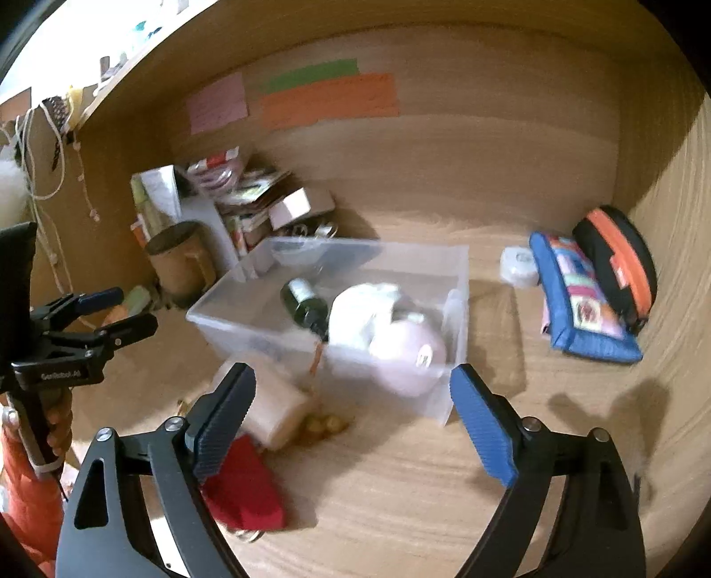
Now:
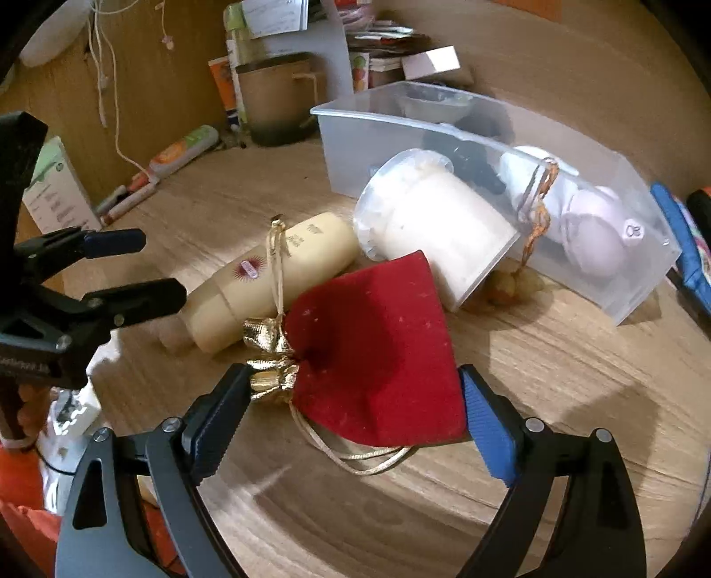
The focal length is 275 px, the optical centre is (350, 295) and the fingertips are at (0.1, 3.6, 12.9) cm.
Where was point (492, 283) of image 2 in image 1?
[305, 427]
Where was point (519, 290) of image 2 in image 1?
[327, 427]
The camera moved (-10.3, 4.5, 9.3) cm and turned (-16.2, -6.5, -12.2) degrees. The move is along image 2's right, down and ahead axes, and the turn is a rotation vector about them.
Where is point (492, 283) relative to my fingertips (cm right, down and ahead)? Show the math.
Match in image 1: (305, 427)
Lens distortion: too large to triangulate
Depth: about 13.2 cm
Right of the camera: about 7.5 cm
Down from the camera: about -0.6 cm
Offset = (right, down, depth) - fingertips = (7.5, -0.6, 13.2) - (0.1, 3.6, 12.9) = (7.4, -4.2, 0.3) cm
Between the fingers? no
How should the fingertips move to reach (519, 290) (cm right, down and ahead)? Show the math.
Match in image 1: (327, 427)
Lens distortion: too large to triangulate
Depth: about 13.2 cm
Right of the camera: about 9.4 cm
Down from the camera: about -0.3 cm
Offset = (right, down, depth) - fingertips = (9.4, -0.3, 13.2) - (0.1, 3.6, 12.9) = (9.3, -3.9, 0.3) cm
Between the fingers? no
